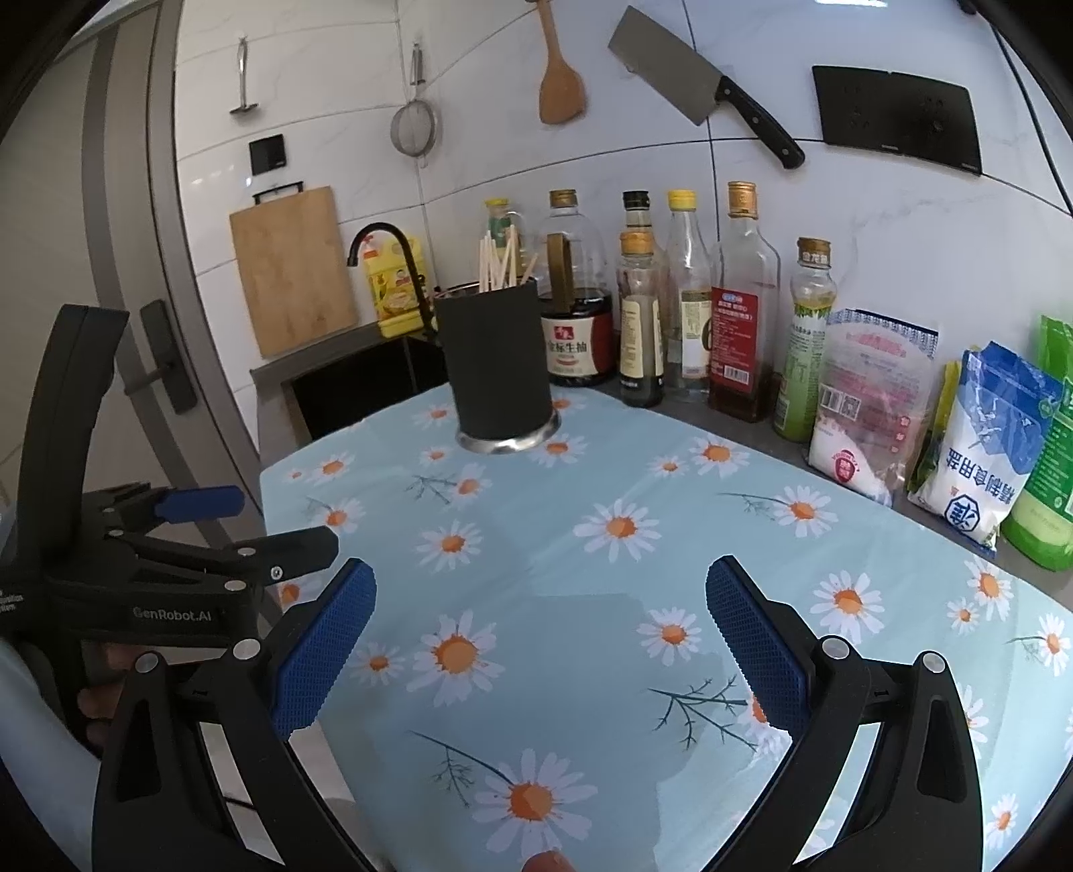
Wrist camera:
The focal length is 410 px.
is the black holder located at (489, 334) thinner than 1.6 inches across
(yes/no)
no

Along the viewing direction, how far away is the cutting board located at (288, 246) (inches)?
29

